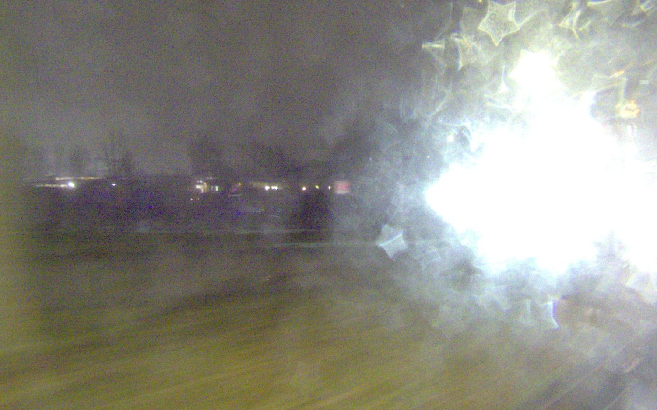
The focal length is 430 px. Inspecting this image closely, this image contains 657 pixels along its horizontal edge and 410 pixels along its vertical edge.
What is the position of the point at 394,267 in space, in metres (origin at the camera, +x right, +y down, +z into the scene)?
(1.28, 1.15, 8.34)

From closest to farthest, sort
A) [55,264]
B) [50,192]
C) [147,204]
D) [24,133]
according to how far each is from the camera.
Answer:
[24,133] → [55,264] → [147,204] → [50,192]

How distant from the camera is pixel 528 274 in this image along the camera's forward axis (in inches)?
307

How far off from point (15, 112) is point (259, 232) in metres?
12.3

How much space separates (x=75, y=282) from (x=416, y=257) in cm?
647

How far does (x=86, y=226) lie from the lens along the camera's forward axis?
1634 centimetres

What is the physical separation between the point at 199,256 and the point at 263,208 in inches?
281

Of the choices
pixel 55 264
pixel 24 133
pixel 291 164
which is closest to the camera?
pixel 24 133

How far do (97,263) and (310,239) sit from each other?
6002mm

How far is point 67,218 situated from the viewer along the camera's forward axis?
16.4 metres

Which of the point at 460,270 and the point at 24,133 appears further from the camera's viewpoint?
the point at 460,270

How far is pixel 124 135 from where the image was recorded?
6990 cm

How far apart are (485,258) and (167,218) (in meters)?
10.7

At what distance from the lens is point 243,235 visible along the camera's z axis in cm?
1407

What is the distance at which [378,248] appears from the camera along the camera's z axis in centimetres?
1100

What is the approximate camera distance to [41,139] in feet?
10.9

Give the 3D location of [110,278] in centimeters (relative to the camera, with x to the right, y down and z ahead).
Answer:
(-338, 111, 690)

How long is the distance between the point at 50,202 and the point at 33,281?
12.4 m

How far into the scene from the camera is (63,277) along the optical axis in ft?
22.6

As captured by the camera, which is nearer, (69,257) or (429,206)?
(69,257)

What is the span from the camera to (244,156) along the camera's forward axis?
262ft

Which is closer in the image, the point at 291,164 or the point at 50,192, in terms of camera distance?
the point at 50,192

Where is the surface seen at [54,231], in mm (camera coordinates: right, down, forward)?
(-9538, 881, 15476)
